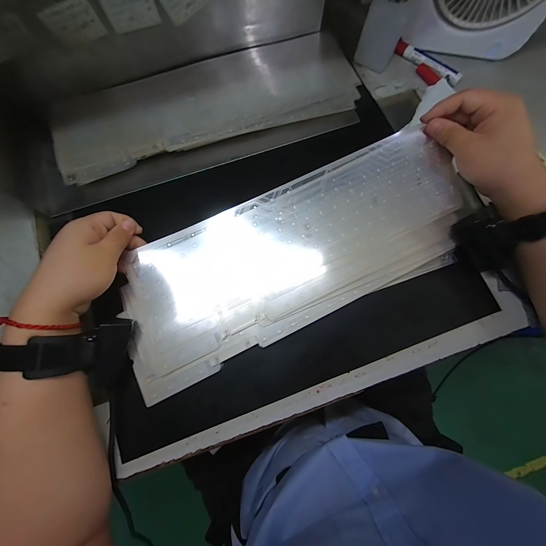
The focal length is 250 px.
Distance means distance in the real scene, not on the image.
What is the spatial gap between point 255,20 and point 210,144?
7.76 inches

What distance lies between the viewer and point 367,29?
0.369m

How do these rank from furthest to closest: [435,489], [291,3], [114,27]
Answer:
[291,3]
[114,27]
[435,489]

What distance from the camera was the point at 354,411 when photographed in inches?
17.77

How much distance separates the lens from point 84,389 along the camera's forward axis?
0.832 feet

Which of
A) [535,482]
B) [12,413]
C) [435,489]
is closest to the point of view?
[12,413]

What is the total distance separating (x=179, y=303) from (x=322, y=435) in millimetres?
315

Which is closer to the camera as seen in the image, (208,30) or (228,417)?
(228,417)

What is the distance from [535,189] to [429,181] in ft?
0.317

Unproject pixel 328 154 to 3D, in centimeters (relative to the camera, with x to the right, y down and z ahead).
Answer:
(12.3, -26.1, 54.5)

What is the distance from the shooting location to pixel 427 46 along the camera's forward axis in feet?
1.428

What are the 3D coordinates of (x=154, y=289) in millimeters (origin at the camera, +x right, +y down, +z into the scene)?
(-142, 20, 295)

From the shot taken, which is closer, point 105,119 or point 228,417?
point 228,417

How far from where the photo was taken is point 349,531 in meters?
0.243

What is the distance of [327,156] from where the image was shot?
0.548 meters

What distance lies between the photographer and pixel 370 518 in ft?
0.850

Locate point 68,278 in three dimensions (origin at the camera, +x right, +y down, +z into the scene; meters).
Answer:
(-0.197, 0.005, 0.239)

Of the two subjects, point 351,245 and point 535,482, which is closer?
point 351,245

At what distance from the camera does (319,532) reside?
24.5cm

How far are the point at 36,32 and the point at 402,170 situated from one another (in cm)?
47.7

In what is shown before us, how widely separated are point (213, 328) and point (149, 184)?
0.789ft

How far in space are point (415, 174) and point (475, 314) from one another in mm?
192

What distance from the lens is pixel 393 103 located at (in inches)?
15.31
